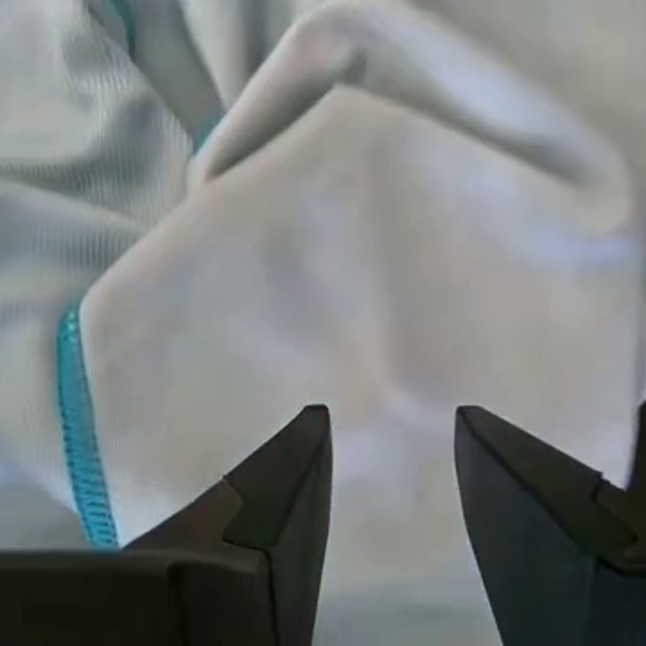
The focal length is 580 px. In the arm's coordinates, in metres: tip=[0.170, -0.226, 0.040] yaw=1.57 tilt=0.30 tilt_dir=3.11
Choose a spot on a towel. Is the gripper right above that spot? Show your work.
Towel: pixel (275, 205)
Spot straight below the gripper: (382, 399)
Offset right in the picture ≈ -0.025 m
Offset up in the picture ≈ 0.046 m
Picture right, in the arm's axes = (cos(yaw), sin(yaw)) = (cos(1.57), sin(1.57)) = (0.001, 1.000)
Picture up, in the arm's axes = (-sin(yaw), cos(yaw)) = (-1.000, 0.001)
Move = offset right × picture right + offset up × picture up = -0.025 × (0.001, 1.000) + 0.046 × (-1.000, 0.001) = (-0.046, -0.025) m
New position = tip + move = (0.170, -0.226) + (-0.046, -0.025) = (0.124, -0.251) m
Distance to move = √((-0.046)² + (-0.025)²) = 0.052 m
Lined up (within 0.02 m)? 0.052 ≥ 0.02, so no
